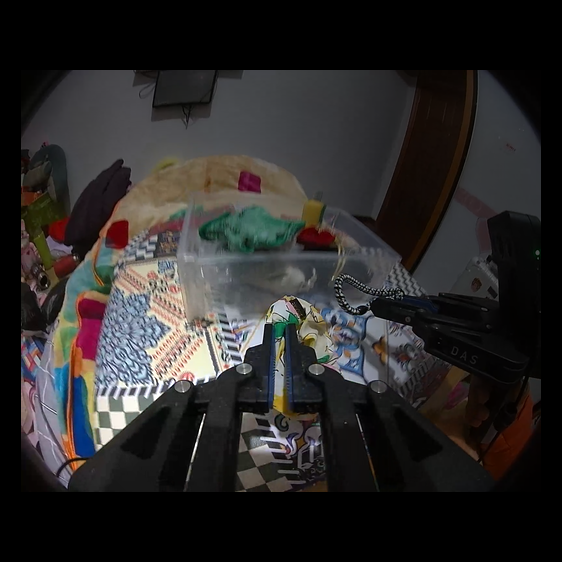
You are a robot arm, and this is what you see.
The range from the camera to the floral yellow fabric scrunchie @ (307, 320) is 0.135 meters.
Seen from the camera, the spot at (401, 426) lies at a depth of 0.045 meters.
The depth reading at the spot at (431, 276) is 1.067 meters.
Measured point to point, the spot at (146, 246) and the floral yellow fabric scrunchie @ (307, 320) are 0.268 meters apart.
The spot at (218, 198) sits 0.540 meters from the camera.
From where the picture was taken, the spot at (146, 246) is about 0.255 meters away.
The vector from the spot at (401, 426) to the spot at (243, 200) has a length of 0.616 meters.
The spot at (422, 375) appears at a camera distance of 0.174 meters.
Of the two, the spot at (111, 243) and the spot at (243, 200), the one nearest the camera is the spot at (111, 243).
